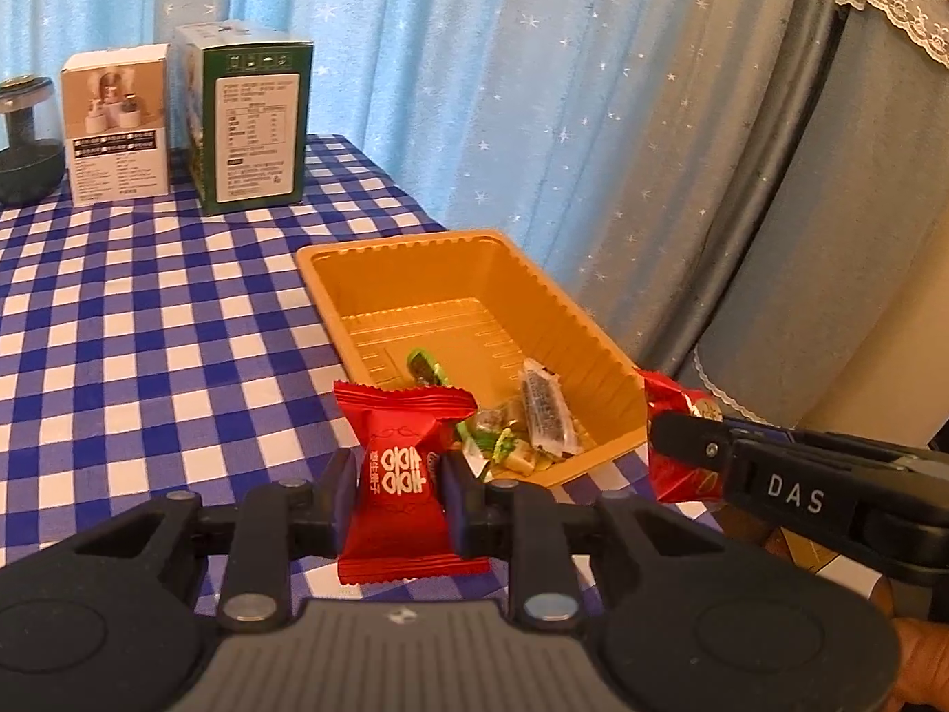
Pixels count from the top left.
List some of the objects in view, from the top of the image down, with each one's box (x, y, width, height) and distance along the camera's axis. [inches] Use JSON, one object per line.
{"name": "green cardboard box", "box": [174, 21, 139, 193], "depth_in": 19.4}
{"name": "white and brown box", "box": [61, 44, 108, 161], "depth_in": 19.7}
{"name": "orange plastic basket", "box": [296, 230, 350, 256], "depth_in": 20.4}
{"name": "clear wrapped snack", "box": [521, 358, 61, 100], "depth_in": 14.5}

